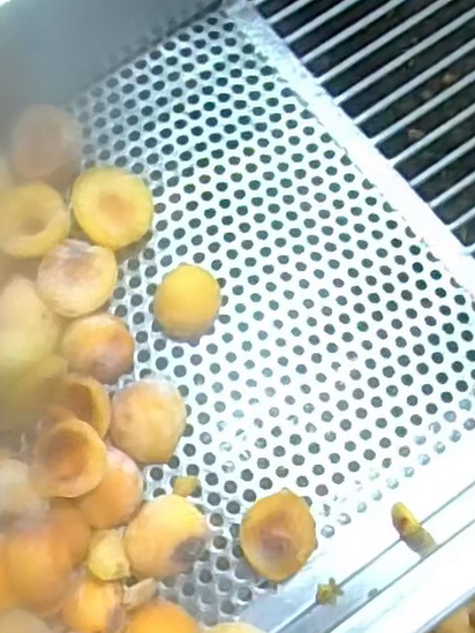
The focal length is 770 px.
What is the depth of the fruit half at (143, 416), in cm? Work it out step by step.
Edges: (147, 378), (147, 465)
Actual size ≈ 6.3 cm
Size in the image = 465 - 378 = 87 px
Depth = focal length × actual size / size in the image = 770 × 6.3 / 87 = 55.8 cm
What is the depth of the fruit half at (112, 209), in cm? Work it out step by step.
Edges: (114, 168), (114, 252)
Actual size ≈ 6.5 cm
Size in the image = 252 - 168 = 84 px
Depth = focal length × actual size / size in the image = 770 × 6.5 / 84 = 59.6 cm
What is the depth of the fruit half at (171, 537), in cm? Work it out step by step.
Edges: (164, 495), (163, 579)
Actual size ≈ 6.0 cm
Size in the image = √((164 - 163)² + (579 - 495)²) = 84 px
Depth = focal length × actual size / size in the image = 770 × 6.0 / 84 = 55.0 cm
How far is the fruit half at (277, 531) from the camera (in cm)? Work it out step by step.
Edges: (277, 491), (277, 584)
Actual size ≈ 6.5 cm
Size in the image = 584 - 491 = 93 px
Depth = focal length × actual size / size in the image = 770 × 6.5 / 93 = 53.8 cm
